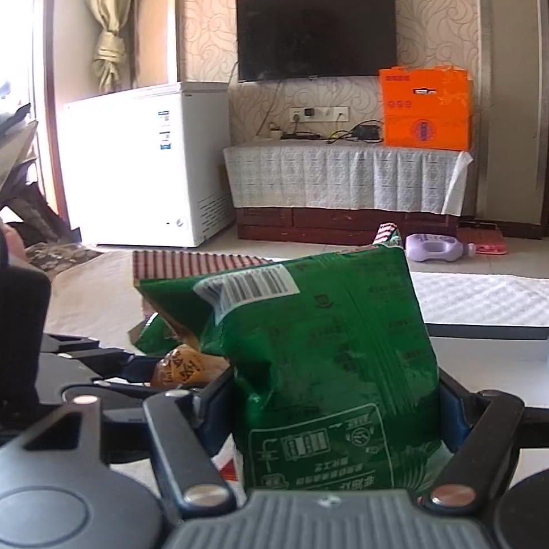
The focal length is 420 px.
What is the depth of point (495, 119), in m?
2.092
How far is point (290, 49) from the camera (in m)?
2.157
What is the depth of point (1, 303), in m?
0.111
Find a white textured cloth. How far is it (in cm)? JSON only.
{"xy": [269, 172], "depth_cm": 209.1}
